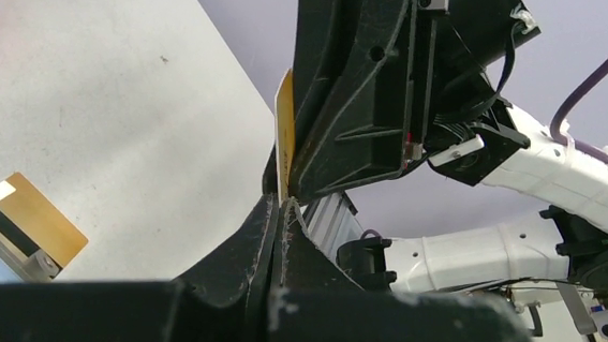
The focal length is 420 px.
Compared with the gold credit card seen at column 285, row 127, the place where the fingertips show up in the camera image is lower.
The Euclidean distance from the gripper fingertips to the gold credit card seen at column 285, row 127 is 36 millimeters.
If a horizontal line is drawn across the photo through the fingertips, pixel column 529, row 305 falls below it.
